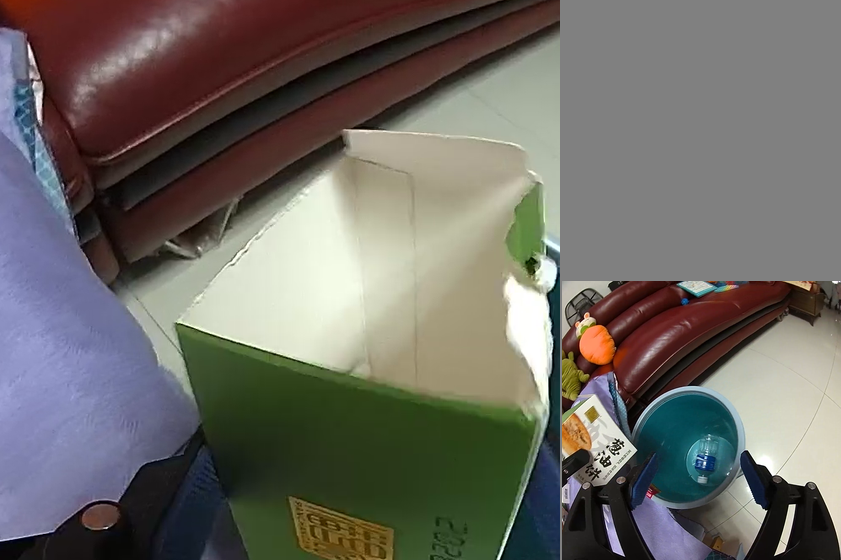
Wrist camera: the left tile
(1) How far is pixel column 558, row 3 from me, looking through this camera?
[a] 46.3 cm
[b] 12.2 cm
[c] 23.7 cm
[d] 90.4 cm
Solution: [d]
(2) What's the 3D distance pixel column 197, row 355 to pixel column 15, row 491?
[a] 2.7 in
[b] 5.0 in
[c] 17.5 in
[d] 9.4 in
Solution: [b]
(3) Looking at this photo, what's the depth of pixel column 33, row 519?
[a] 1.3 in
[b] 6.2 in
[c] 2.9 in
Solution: [b]
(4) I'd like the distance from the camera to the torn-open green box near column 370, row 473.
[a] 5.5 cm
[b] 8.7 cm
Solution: [b]
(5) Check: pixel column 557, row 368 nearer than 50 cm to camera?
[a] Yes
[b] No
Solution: [a]
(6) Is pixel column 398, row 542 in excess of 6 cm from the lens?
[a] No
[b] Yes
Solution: [b]
